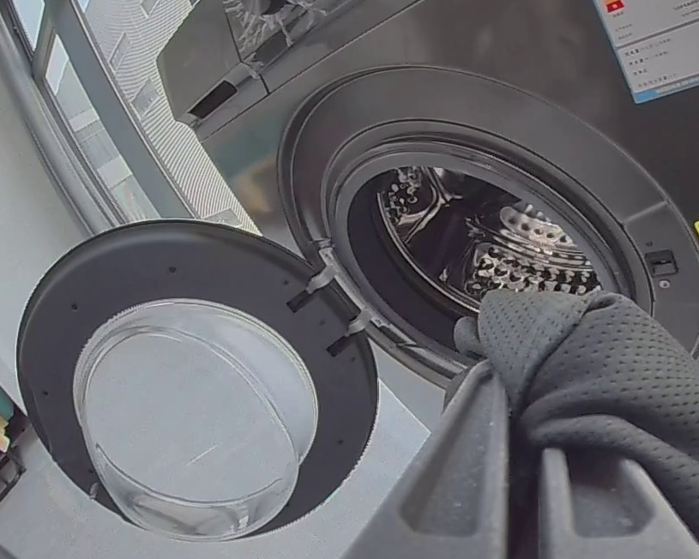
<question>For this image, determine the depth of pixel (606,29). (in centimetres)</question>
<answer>18.4 centimetres</answer>
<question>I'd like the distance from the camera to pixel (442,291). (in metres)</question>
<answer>0.600 metres</answer>
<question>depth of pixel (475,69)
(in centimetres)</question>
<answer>25.7 centimetres</answer>
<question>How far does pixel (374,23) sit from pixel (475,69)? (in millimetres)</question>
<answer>82 millimetres</answer>
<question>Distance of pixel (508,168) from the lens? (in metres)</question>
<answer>0.304 metres</answer>
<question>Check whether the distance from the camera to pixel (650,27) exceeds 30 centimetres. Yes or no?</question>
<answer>no</answer>
